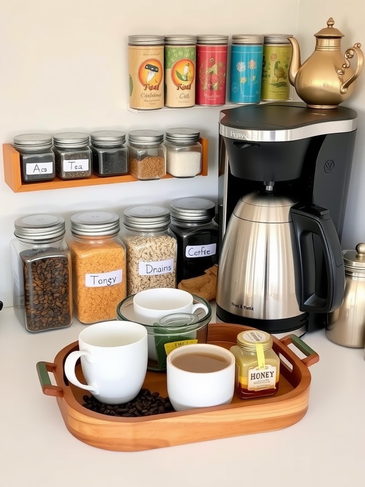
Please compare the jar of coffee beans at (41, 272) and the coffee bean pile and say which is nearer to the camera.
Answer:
the coffee bean pile
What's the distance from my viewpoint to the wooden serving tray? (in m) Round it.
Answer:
approximately 1.3 m
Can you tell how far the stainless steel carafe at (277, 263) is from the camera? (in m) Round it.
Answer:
approximately 1.5 m
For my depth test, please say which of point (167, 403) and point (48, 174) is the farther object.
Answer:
point (48, 174)
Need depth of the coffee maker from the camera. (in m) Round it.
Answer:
approximately 1.5 m
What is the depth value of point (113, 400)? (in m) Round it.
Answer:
approximately 1.3 m
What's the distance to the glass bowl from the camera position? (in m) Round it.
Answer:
approximately 1.4 m
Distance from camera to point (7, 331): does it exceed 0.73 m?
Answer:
yes
